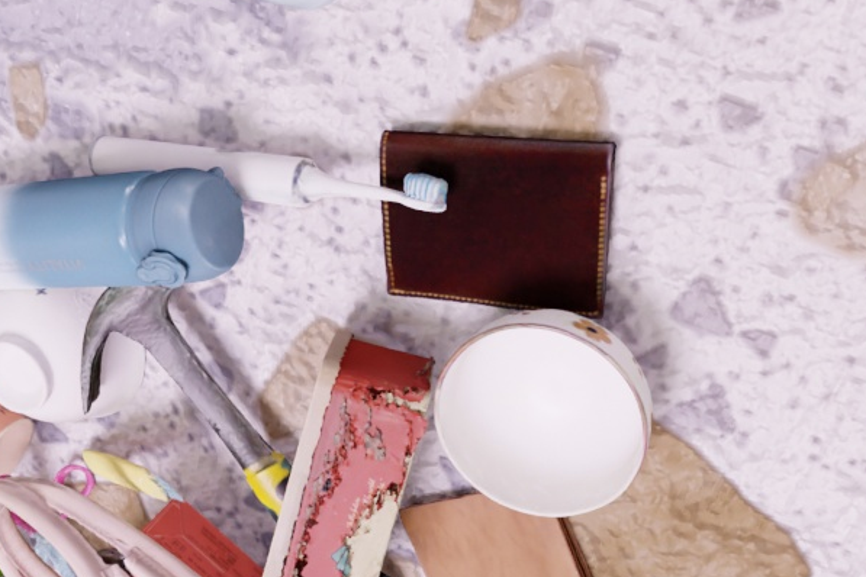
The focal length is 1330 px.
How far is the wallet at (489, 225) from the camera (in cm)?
69.6
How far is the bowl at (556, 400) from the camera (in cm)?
70.8
